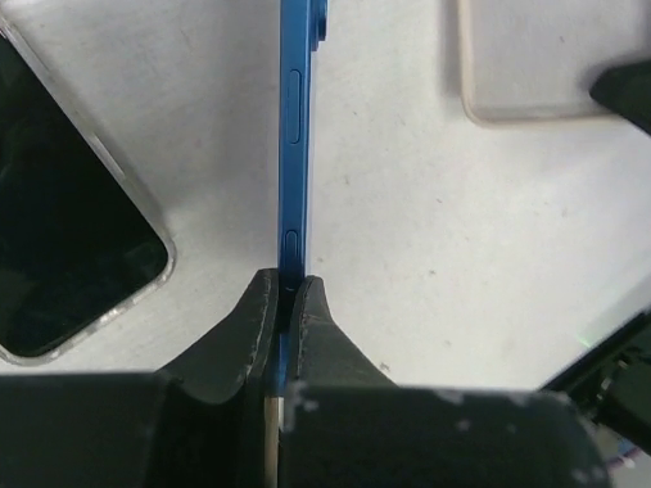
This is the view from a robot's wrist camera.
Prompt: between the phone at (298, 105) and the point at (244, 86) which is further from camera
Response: the point at (244, 86)

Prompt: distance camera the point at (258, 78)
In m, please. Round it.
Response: 0.20 m

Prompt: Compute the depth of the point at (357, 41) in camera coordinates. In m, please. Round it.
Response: 0.21 m

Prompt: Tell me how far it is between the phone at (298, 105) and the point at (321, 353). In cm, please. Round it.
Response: 6 cm

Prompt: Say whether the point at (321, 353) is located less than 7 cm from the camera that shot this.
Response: no

